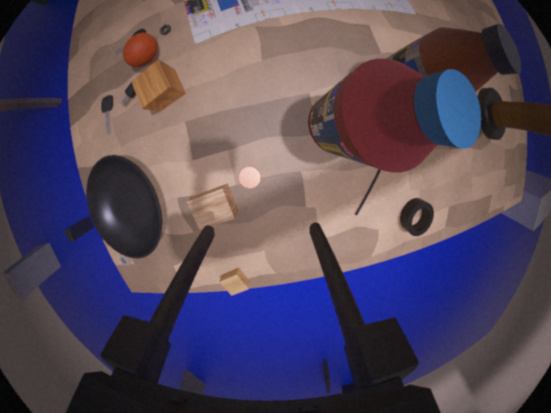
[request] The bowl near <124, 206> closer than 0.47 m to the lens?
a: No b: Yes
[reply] b
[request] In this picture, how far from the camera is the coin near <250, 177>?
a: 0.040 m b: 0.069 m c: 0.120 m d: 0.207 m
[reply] d
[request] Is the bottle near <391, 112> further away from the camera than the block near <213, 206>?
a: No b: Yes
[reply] a
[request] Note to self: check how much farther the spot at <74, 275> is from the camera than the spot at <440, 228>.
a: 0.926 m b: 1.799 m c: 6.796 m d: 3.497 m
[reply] a
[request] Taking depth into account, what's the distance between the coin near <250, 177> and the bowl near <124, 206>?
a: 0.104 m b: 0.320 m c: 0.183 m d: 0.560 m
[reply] c
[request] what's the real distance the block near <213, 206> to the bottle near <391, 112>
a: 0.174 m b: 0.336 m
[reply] a
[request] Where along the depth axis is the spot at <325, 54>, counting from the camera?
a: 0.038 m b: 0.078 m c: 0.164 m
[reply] c
